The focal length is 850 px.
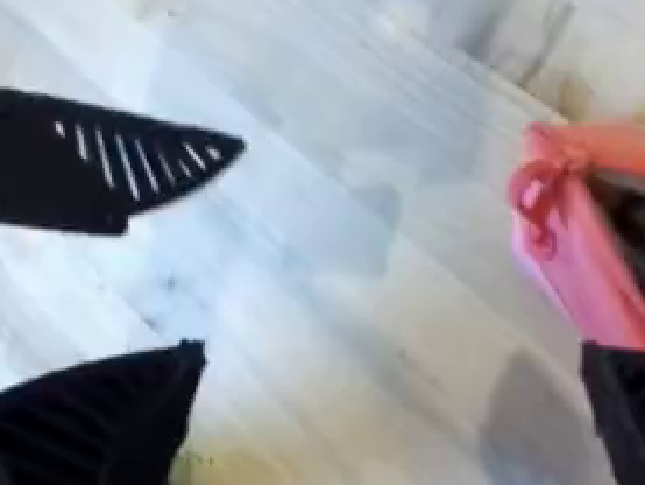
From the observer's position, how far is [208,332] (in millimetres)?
486

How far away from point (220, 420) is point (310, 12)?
0.231 m

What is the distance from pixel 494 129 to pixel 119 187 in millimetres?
198

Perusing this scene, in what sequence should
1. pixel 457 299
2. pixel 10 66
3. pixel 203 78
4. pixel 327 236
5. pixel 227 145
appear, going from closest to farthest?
pixel 227 145 < pixel 457 299 < pixel 327 236 < pixel 203 78 < pixel 10 66

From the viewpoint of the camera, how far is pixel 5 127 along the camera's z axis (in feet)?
0.907

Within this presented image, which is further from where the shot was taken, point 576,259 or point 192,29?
point 192,29

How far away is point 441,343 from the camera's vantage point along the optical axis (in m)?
0.415

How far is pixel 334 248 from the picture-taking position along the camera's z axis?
1.483ft

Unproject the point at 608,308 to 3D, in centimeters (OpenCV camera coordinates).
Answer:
(10.3, 2.4, 29.8)

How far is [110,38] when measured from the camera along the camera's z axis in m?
0.548

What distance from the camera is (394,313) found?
0.430 m

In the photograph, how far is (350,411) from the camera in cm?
43.6

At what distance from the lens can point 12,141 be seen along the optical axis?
0.276 metres

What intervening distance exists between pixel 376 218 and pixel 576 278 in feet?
0.497

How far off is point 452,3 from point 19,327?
1.111 ft

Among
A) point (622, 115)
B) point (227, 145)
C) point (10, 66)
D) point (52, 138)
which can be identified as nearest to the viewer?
point (52, 138)

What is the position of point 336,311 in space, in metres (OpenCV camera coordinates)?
(0.008, 0.036, 0.447)

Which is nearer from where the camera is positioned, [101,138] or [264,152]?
[101,138]

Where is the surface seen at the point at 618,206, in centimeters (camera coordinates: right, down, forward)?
(11.7, -1.4, 33.1)

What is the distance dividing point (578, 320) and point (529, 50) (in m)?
0.149

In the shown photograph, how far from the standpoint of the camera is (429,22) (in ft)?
1.438

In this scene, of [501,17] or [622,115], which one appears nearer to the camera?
[622,115]

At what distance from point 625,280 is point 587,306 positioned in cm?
2.5
